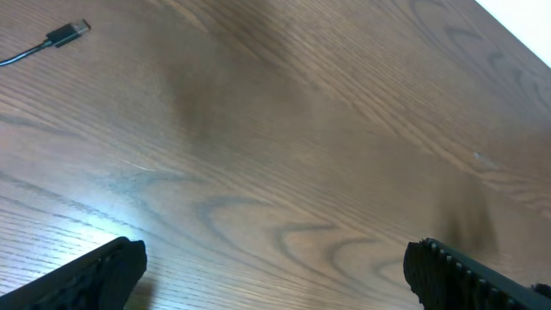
more distant: the point at 85,129 or the point at 258,263: the point at 258,263
the point at 85,129 to the point at 334,117 straight line: 32.8 centimeters
the point at 465,137 / the point at 316,81 distance: 34.7 centimeters
the point at 465,137 distance to camera: 55.3 centimeters
depth at the point at 119,57: 32.7 centimeters
